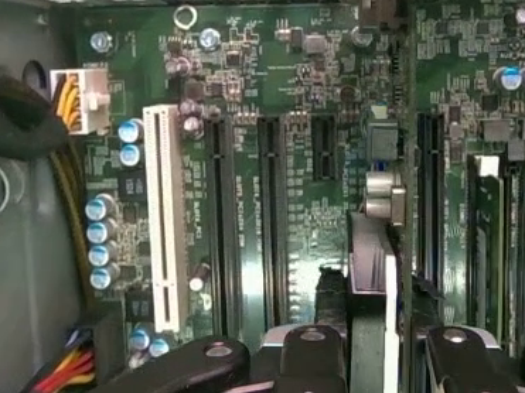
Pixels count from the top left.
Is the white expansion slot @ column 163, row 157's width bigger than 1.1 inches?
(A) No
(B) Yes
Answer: (A)
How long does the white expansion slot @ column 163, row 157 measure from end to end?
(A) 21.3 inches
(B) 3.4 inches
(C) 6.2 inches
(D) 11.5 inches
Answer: (B)
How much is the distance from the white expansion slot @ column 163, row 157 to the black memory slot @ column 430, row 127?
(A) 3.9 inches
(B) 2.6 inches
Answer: (A)
